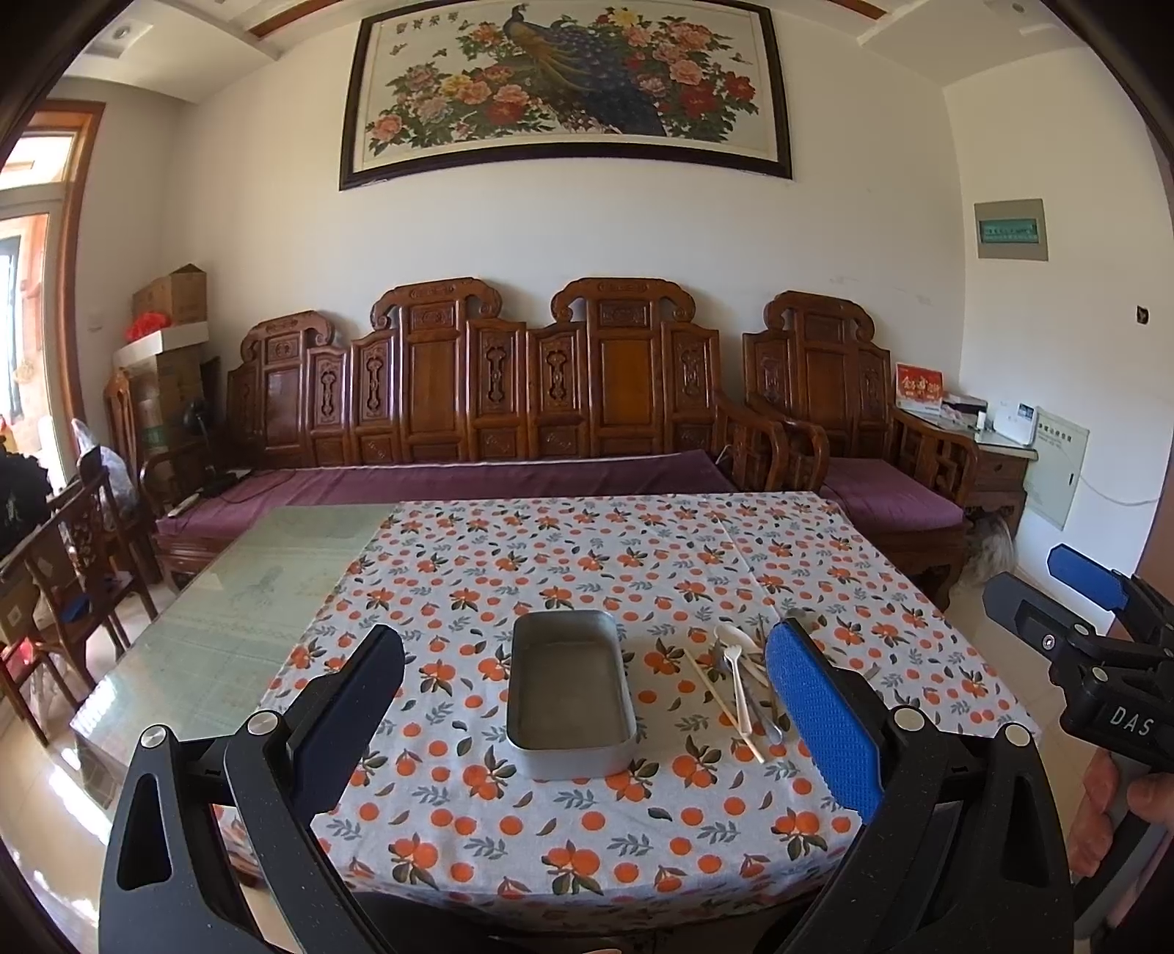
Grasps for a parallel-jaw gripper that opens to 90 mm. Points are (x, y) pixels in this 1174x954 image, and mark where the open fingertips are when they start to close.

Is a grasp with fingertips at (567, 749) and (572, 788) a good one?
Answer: Yes

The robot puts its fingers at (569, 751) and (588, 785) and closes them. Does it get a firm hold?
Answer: Yes

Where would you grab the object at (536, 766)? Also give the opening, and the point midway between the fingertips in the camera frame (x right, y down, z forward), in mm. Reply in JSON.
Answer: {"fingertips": [[568, 746], [586, 790]], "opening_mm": 56, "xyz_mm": [-9, 250, 368]}

